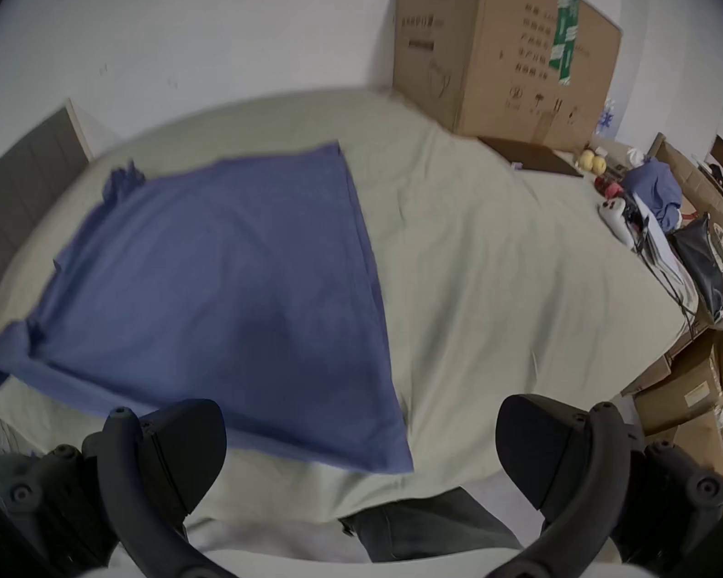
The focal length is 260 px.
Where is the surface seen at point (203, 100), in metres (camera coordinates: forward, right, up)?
(0.755, -0.664, 0.771)

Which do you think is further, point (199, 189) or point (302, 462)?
point (199, 189)

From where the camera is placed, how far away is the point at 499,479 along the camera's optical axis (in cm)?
15.8

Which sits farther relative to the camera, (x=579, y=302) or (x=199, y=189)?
(x=199, y=189)

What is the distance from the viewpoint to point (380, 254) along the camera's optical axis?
29.6 centimetres

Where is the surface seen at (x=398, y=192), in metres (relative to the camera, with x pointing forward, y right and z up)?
(0.368, 0.055, 0.143)

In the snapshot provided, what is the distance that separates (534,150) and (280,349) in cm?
75.2

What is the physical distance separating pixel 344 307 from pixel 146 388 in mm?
223

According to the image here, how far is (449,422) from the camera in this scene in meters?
0.191

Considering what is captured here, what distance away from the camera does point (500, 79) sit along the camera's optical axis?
1.344 ft

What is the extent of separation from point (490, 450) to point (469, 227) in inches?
10.71

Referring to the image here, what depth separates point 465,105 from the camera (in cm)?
47.3

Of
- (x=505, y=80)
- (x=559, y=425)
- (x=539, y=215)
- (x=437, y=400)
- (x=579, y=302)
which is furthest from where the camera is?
(x=505, y=80)

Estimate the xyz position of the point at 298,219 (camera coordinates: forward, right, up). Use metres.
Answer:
(0.330, -0.084, 0.091)

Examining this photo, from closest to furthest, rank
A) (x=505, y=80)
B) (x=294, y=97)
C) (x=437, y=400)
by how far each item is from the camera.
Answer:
(x=437, y=400), (x=505, y=80), (x=294, y=97)

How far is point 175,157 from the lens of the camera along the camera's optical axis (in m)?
0.487

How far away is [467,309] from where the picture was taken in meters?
0.254

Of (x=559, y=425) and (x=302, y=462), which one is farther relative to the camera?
(x=302, y=462)

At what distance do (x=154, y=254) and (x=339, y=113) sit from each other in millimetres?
585

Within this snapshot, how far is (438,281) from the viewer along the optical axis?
10.86 inches

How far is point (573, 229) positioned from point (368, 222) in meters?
0.355

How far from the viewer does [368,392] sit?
0.671ft

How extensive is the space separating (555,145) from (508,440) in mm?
875
